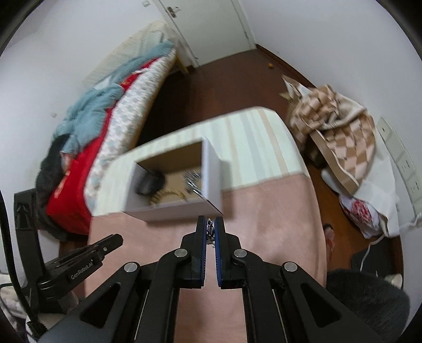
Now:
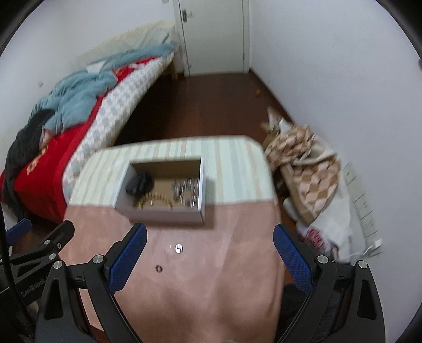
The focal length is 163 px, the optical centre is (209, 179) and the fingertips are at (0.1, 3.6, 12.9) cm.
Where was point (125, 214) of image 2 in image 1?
[137, 216]
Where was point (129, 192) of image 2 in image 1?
[140, 193]
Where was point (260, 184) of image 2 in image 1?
[284, 156]
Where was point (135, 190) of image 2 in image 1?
[147, 189]
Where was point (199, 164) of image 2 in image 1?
[201, 146]
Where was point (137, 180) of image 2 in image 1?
[148, 178]
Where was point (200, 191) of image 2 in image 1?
[205, 176]
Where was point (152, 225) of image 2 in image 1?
[168, 223]
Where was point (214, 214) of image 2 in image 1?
[232, 200]
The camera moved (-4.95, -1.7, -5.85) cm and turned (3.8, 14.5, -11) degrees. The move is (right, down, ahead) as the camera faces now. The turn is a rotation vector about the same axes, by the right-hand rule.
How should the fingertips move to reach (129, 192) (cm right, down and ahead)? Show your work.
Same point in image 1: (140, 193)
Lens distortion: small
With the camera's turn undone = (140, 193) rotated by (-3.8, -14.5, 11) degrees = (81, 187)
Parallax in x = 81 - 129 = -48 px
Pixels from centre = 81 - 209 = -128 px
Depth = (focal length × move right - pixels from centre × move ahead) / parallax = (163 × (-4.95) - (-128) × (-5.85)) / (-48) = (-806.85 - 748.8) / (-48) = -1555.65 / (-48) = 32.4 cm
Right of the camera ≈ -17.4 cm
Down from the camera ≈ 2.9 cm
Offset = (right, down, depth) - fingertips = (-17.4, 2.9, 32.4) - (0.1, 3.6, 12.9) = (-17.5, -0.7, 19.5) cm
Between the fingers? no
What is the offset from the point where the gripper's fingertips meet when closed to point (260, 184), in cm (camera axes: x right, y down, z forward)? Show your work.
Same point in image 1: (284, 156)
Lens distortion: too large to triangulate
Estimated depth ≈ 36.6 cm
Right of the camera ≈ 11.9 cm
Down from the camera ≈ 1.3 cm
Offset = (right, down, depth) - fingertips = (11.9, 1.3, 36.6) - (0.1, 3.6, 12.9) = (11.8, -2.3, 23.7) cm
Between the fingers? no
